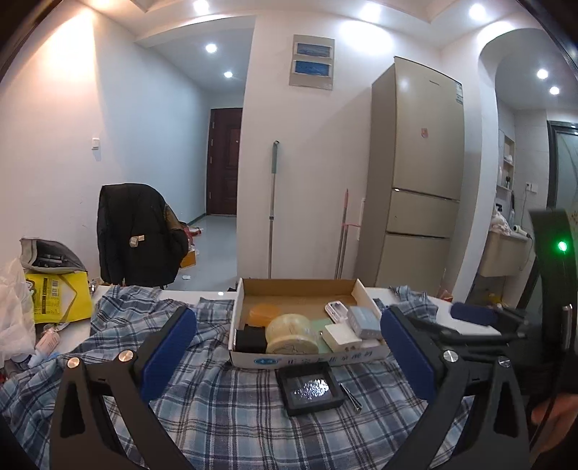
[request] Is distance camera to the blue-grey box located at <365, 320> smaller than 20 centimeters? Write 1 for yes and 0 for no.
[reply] 0
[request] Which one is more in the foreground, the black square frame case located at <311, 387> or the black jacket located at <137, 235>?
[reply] black square frame case
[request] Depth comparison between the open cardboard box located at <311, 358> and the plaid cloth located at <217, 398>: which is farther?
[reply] open cardboard box
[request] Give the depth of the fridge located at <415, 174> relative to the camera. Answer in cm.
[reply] 105.4
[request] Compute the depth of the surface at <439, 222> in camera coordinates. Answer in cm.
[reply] 114.0
